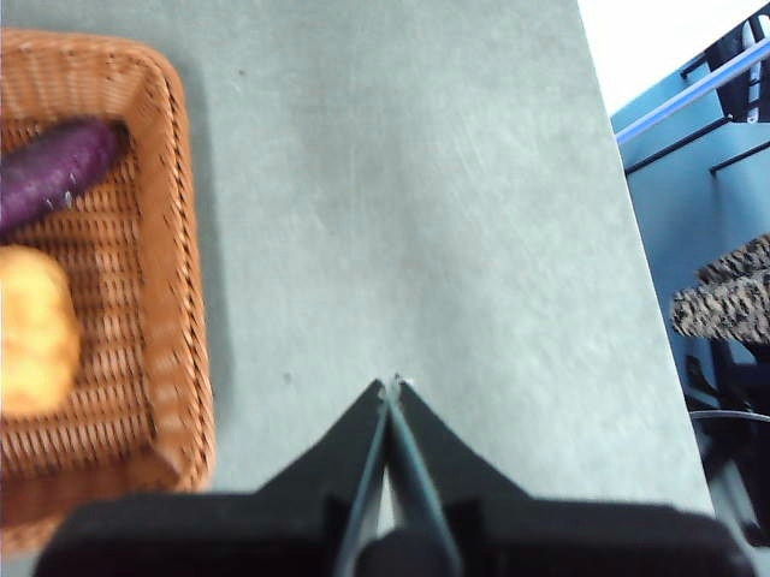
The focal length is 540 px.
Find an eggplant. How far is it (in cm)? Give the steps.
Location: (54, 168)
Edges: (35, 137), (71, 196)
Size in pixels = √((71 - 35)² + (196 - 137)²) = 69 px
Real size ≈ 4.0 cm
Distance from the camera = focal length · real size / size in pixels = 540 · 4.0 / 69 = 31.3 cm
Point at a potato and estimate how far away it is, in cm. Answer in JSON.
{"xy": [35, 343], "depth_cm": 29.1}
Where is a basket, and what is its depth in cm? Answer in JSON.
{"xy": [170, 362], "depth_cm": 34.0}
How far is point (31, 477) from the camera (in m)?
0.325
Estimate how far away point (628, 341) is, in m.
0.540
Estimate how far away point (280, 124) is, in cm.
44.8
